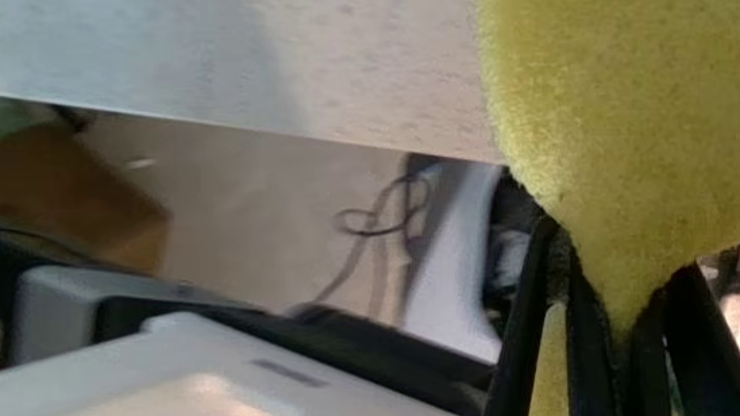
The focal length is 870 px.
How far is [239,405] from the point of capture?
424 mm

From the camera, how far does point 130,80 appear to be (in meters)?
0.416

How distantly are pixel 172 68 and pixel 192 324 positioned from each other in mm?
142

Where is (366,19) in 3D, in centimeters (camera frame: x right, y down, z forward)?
(0.1, -7.0, 33.6)

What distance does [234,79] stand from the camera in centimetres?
38.1

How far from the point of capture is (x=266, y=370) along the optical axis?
1.440 feet

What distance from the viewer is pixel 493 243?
1.118m

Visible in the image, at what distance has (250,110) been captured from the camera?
38.1cm

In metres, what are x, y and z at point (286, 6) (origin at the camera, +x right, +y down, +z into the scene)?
(-0.030, -0.078, 0.354)

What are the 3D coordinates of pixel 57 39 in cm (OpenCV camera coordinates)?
(-13.8, -7.5, 43.2)

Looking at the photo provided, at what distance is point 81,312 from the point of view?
514mm

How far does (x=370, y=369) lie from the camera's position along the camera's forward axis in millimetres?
462

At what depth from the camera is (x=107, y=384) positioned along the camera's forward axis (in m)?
0.390
